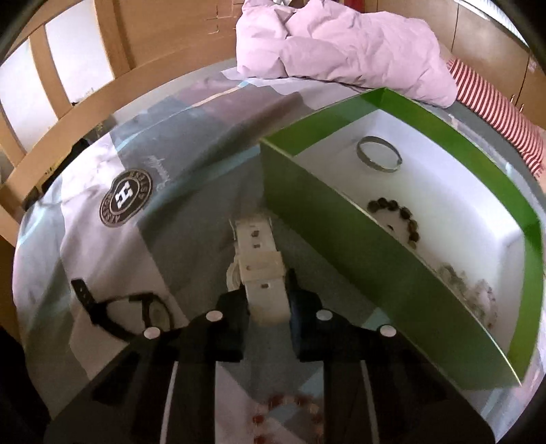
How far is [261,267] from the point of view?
0.108 meters

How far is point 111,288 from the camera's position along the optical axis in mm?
143

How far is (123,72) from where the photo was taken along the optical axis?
25.5 centimetres

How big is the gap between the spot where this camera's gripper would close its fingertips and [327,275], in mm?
47

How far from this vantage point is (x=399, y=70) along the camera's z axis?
0.278m

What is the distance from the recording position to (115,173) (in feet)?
0.738

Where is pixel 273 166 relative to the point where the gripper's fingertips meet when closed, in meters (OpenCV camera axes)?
(0.001, -0.073, 0.005)

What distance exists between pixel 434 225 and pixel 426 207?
22 mm

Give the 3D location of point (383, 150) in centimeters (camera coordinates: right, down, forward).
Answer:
(14.1, -9.0, 22.3)

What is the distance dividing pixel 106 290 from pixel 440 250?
31.5cm

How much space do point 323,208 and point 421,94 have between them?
44.6 cm

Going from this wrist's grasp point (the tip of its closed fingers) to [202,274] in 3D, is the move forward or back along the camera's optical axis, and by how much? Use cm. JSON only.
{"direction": "forward", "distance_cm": 2.5}

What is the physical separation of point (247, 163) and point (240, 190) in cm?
3.8

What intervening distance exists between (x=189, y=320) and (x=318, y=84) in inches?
16.42

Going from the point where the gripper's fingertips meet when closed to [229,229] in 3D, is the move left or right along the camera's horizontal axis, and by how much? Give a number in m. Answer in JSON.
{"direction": "left", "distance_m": 0.035}

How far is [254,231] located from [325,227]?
0.044 meters

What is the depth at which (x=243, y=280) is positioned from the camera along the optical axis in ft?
0.338

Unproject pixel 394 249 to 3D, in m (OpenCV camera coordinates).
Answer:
(0.061, 0.013, 0.088)

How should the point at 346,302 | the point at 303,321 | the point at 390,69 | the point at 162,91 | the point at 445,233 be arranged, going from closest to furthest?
the point at 303,321, the point at 346,302, the point at 445,233, the point at 390,69, the point at 162,91

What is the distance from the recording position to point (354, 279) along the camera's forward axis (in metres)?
0.138

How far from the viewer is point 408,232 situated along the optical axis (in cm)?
16.3

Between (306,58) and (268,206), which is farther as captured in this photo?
(306,58)

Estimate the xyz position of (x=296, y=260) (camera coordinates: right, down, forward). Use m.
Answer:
(0.020, 0.029, 0.158)

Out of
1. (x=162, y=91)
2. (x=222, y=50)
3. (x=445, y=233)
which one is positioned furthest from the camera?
(x=222, y=50)

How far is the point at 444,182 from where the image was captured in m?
0.192

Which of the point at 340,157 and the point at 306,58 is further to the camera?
the point at 306,58

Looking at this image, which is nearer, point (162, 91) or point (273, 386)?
point (273, 386)
